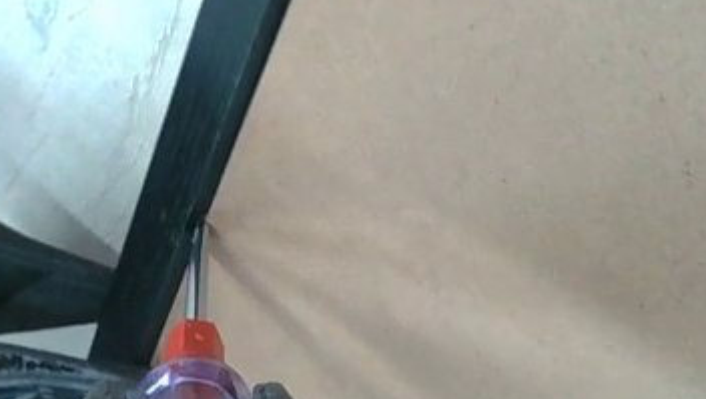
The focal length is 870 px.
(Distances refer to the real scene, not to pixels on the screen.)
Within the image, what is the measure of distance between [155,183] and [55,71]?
2.93 inches

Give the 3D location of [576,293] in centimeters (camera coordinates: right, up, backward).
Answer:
(4.2, -1.9, -17.8)

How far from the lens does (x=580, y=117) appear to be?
0.172 metres

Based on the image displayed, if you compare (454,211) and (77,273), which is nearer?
(454,211)

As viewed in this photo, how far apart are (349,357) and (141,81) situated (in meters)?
0.106

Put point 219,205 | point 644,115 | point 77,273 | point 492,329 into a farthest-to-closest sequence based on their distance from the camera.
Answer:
point 77,273
point 219,205
point 492,329
point 644,115

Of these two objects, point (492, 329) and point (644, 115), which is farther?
point (492, 329)

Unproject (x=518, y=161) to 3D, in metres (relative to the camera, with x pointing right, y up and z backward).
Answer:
(0.031, 0.007, -0.179)

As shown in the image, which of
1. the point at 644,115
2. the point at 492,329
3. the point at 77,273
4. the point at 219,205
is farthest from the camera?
the point at 77,273

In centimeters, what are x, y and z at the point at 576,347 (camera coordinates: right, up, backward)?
(4.3, -3.0, -17.9)

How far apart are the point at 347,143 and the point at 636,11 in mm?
63

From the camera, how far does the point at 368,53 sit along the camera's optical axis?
19.2 cm

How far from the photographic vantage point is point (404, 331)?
0.200 m

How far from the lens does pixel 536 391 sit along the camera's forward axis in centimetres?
18.6

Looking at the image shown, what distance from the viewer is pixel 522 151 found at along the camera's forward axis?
17.8 cm

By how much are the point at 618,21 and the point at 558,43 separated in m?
0.011

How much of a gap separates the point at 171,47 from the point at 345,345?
0.100 meters

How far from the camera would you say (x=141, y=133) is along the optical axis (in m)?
0.261

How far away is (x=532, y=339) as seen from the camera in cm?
18.4

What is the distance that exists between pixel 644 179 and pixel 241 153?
0.092 metres

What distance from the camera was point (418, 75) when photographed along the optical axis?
187mm

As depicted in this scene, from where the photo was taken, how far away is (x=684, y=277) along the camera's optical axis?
167 mm

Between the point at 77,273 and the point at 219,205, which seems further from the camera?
the point at 77,273
